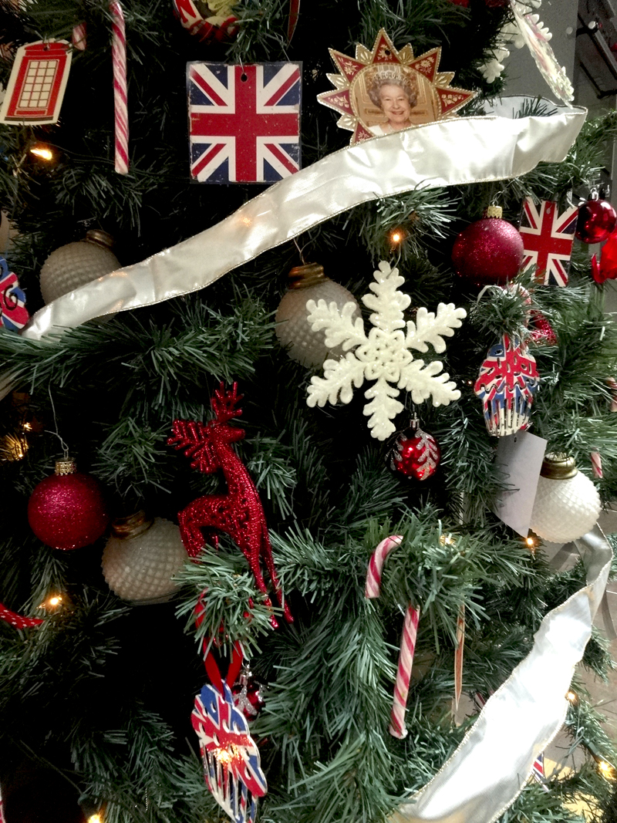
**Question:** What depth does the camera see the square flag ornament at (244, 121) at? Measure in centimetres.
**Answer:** Estimated at 52.1 cm.

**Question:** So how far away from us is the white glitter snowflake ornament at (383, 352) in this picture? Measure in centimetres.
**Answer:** Depth: 50.3 cm.

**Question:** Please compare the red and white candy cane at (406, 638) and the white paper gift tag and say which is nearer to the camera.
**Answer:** I'd say the red and white candy cane.

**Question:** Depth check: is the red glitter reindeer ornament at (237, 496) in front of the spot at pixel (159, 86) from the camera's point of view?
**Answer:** yes

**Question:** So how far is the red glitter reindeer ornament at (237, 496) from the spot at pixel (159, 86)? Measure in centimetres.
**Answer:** 33.6 cm or so.

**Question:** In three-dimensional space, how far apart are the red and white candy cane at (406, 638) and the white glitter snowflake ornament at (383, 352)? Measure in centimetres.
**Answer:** Straight line: 20.1 cm.

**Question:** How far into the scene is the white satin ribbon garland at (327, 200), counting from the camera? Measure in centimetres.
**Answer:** I'd say 50.8 cm.

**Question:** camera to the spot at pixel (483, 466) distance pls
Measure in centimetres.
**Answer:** It's about 58.1 cm away.

